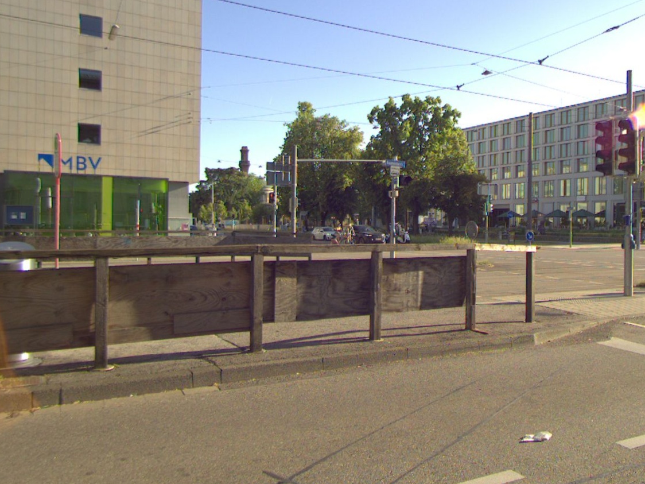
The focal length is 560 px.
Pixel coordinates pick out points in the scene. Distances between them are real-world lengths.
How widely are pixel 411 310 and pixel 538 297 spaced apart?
3.19 metres

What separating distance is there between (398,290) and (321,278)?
1.03 meters

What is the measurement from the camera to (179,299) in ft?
18.3

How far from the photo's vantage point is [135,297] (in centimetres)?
542

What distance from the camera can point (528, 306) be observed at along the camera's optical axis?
9.15 meters

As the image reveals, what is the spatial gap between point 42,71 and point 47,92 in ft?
4.10

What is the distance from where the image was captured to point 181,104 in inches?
1548

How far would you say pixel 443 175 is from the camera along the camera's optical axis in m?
58.2

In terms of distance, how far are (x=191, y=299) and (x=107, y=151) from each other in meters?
34.7

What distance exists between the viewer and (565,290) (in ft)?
37.4

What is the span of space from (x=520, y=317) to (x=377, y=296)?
8.69 ft

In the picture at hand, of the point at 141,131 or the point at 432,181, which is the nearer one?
the point at 141,131

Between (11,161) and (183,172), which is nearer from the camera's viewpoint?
(11,161)

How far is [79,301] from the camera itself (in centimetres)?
522

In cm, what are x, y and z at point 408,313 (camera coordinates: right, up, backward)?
(127, -100, -826)

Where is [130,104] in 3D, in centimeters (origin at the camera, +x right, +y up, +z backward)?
(-1245, 865, -3797)

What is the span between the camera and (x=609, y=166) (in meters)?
10.8

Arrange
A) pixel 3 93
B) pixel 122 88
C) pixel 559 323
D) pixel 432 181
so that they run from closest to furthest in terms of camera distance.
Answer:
pixel 559 323, pixel 3 93, pixel 122 88, pixel 432 181

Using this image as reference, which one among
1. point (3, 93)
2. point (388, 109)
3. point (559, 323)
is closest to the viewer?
point (559, 323)

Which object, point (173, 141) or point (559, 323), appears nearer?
point (559, 323)

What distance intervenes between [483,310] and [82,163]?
97.9 feet

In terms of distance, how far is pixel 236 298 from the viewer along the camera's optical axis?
19.1ft

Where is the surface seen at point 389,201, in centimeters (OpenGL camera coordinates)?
(850, 487, -7057)
